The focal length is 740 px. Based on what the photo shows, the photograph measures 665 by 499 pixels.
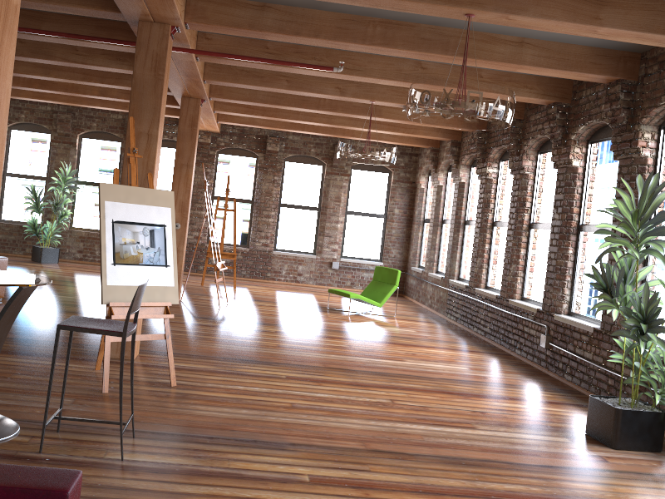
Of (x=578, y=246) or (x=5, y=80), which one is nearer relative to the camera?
(x=5, y=80)

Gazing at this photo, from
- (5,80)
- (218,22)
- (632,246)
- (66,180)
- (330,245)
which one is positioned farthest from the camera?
(330,245)

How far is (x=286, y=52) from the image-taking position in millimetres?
8169

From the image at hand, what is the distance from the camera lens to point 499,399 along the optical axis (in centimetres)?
689

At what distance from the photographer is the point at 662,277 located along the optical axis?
268 inches

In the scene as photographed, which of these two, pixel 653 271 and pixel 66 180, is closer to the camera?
pixel 653 271

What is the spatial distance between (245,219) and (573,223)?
29.1ft

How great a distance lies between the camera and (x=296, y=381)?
6646 millimetres

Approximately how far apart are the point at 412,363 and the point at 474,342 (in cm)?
246

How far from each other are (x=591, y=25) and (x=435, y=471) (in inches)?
135

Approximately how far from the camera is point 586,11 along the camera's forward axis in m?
5.51

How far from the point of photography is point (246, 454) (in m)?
4.49

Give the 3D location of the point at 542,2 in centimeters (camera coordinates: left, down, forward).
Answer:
(-156, -184, 547)

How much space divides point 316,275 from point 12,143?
7105 millimetres

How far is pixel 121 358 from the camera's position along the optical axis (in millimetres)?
4107

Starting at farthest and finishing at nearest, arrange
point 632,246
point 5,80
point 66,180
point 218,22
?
point 66,180 → point 218,22 → point 632,246 → point 5,80

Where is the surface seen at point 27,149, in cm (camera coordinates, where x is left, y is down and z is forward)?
(654, -214, 1549)

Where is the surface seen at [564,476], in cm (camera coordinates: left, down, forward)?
(-148, 145, 483)

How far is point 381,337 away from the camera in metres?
9.89

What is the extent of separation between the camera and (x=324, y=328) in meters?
10.1

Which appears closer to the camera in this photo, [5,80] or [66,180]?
[5,80]

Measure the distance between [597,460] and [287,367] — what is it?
3018mm

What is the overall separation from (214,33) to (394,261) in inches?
359
